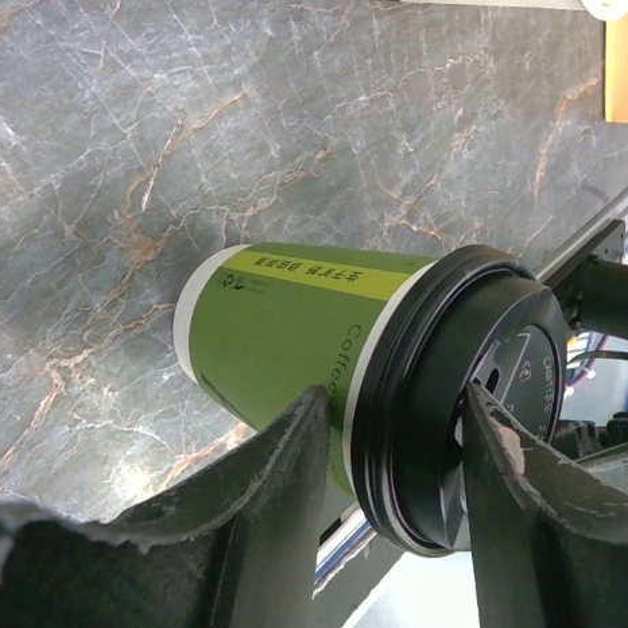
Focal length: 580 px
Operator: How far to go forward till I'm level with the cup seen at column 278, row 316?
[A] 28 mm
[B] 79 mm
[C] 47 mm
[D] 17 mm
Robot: [A] 28 mm
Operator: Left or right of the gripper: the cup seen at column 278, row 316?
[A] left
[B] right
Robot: [A] left
